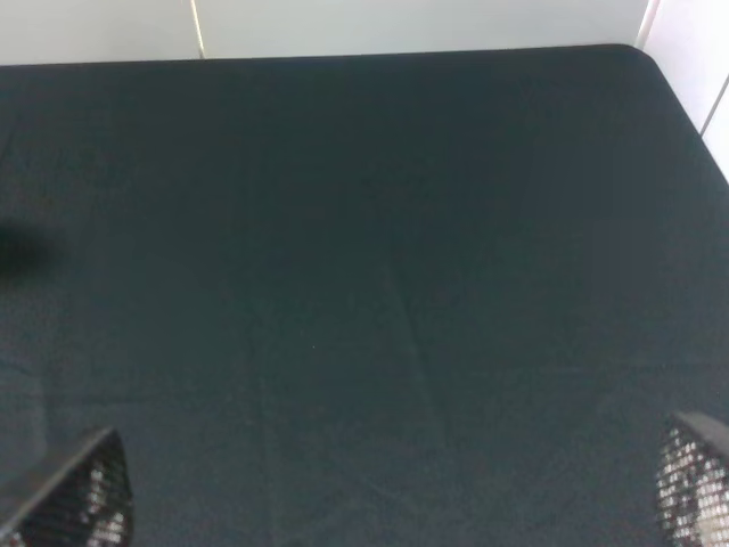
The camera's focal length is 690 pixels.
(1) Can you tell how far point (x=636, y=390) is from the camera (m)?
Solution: ~0.431 meters
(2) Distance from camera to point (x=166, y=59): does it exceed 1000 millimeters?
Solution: no
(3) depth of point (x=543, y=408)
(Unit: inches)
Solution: ~16.5 inches
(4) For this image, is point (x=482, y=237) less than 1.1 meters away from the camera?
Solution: yes
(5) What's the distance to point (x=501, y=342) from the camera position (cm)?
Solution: ~44.9 centimeters
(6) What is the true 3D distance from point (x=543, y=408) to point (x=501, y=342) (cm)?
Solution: ~5.1 centimeters
